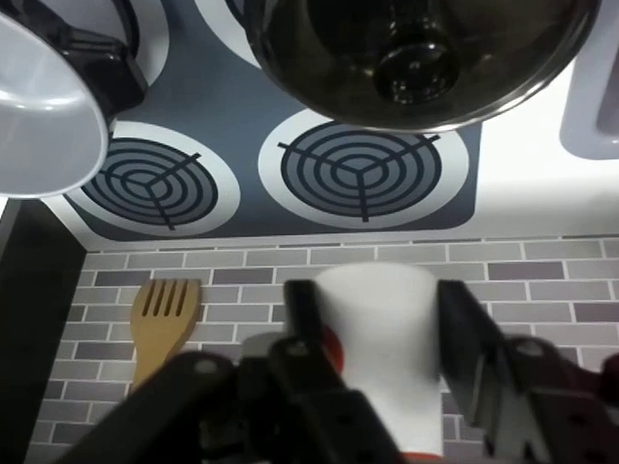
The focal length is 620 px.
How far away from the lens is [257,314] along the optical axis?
1.325 feet

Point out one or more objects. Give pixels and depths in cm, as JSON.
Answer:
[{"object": "white bottle", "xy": [394, 363], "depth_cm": 16.0}]

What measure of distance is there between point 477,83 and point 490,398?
157mm

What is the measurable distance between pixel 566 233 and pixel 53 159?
30.1 centimetres

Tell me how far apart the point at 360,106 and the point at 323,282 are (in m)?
0.118

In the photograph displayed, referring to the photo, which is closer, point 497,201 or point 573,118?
point 573,118

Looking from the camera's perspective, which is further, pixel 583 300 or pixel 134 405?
pixel 583 300

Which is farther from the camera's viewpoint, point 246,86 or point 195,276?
point 195,276

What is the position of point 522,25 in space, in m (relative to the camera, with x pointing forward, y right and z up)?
(0.238, 0.078, 0.076)

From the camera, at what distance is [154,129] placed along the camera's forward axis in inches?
13.52

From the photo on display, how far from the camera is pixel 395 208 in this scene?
386mm

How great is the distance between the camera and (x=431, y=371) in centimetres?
16.4

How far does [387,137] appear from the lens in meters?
0.337

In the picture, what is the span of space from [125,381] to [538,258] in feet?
0.885

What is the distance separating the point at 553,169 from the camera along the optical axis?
349mm

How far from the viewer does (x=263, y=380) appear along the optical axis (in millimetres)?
121

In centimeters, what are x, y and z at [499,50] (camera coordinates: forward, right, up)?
(24.8, 7.2, 7.0)

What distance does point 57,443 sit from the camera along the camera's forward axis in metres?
0.380
